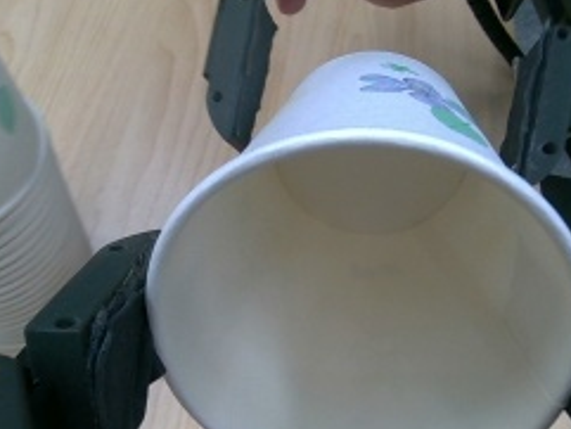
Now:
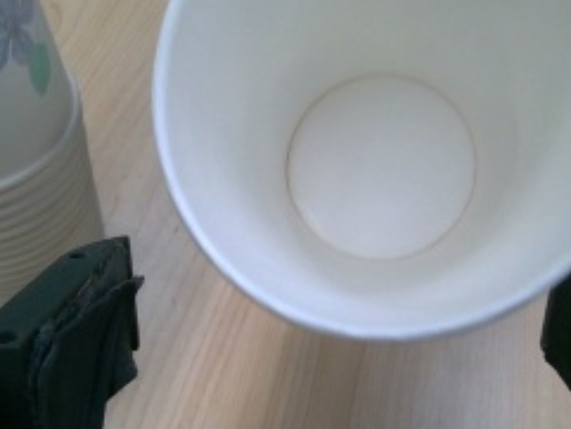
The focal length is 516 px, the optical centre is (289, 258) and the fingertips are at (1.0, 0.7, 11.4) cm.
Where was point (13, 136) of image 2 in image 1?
out of view
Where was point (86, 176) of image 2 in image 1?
[64, 196]
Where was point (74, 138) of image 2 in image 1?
[47, 163]
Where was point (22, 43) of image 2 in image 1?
out of view
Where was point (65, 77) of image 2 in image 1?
[27, 107]
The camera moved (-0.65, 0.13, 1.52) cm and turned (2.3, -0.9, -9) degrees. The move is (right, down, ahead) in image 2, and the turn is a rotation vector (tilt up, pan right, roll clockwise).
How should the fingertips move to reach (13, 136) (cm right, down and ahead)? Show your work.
Same point in image 1: out of view, so can't triangulate
Depth by eye ~ 14.0 cm
Right of the camera = (x - centre x) * depth / focal length = (13 - 289) * 14.0 / 516 = -7.5 cm
Down from the camera = (y - centre y) * depth / focal length = (136 - 258) * 14.0 / 516 = -3.3 cm
From the fingertips = (right, down, depth) - fingertips = (-7.5, -3.3, 14.0) - (1.0, 0.7, 11.4) = (-8.5, -4.0, 2.6) cm
Would the fingertips close on that exact spot? no
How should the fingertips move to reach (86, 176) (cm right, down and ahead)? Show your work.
Same point in image 1: (64, 196)
Lens distortion: small
With the camera's turn undone = (64, 196) rotated by (-2.3, 0.9, 9) degrees = (85, 184)
Disparity in y = 184 - 176 = 8 px, too small to triangulate
Depth by eye ~ 18.6 cm
Right of the camera = (x - centre x) * depth / focal length = (86 - 289) * 18.6 / 516 = -7.3 cm
Down from the camera = (y - centre y) * depth / focal length = (176 - 258) * 18.6 / 516 = -3.0 cm
From the fingertips = (right, down, depth) - fingertips = (-7.3, -3.0, 18.6) - (1.0, 0.7, 11.4) = (-8.3, -3.7, 7.2) cm
Would the fingertips close on that exact spot? no
